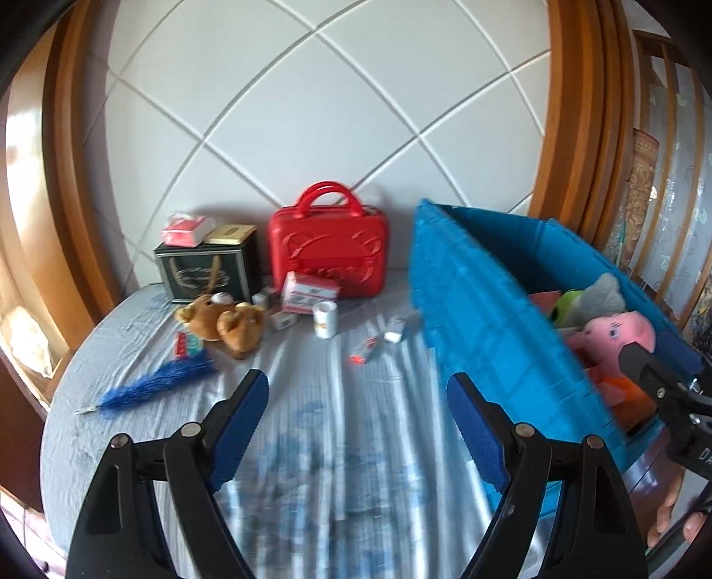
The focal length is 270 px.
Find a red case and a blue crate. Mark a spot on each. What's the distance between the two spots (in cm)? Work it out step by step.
Red case: pixel (334, 242), depth ≈ 61.4 cm
Blue crate: pixel (475, 262), depth ≈ 32.8 cm
Offset in the image plane ≈ 21.9 cm
Depth offset = 61.4 − 32.8 = 28.6 cm
Straight-line distance = √(offset in the image plane² + depth offset²) = √(21.9² + 28.6²) = 36.0 cm
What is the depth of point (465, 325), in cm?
35.1
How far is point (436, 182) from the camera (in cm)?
72.9
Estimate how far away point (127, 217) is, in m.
0.612
